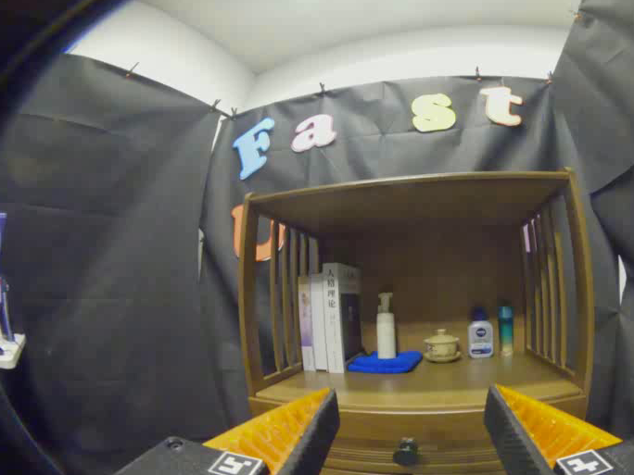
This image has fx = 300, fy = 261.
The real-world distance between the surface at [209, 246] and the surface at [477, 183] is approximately 127.4cm.
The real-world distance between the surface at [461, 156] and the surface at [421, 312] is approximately 85.8cm.
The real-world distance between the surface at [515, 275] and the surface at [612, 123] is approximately 82.0cm.
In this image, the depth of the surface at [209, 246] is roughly 141.5cm.
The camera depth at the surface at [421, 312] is 83.8cm.
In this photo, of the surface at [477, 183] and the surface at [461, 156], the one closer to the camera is the surface at [477, 183].
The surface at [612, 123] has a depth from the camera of 61.3cm.
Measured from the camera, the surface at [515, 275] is 74.4cm away.
